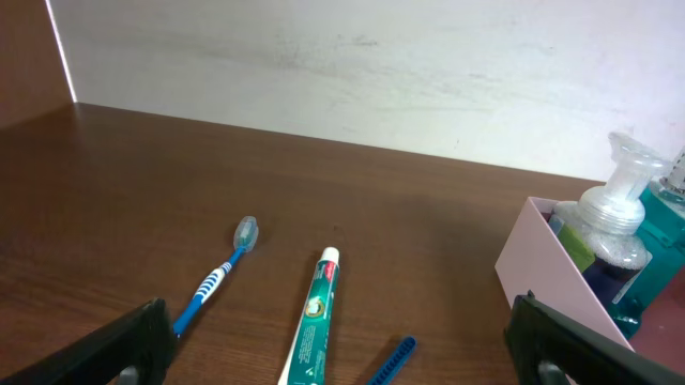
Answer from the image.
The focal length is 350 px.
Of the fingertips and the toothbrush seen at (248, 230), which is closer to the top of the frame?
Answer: the toothbrush seen at (248, 230)
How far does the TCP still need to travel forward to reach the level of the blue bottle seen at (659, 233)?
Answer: 14.7 centimeters
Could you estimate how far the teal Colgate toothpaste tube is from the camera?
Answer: 24.5 centimeters
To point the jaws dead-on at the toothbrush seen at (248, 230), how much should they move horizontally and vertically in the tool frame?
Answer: left 9.6 centimeters, down 11.7 centimeters
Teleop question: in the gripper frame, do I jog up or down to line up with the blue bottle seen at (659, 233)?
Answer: down
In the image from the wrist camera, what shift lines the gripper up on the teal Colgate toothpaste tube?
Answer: left 2.6 centimeters, down 14.4 centimeters
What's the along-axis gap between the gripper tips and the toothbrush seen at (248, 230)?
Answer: 22.9 centimeters
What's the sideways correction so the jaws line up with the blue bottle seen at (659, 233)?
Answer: right 23.6 centimeters
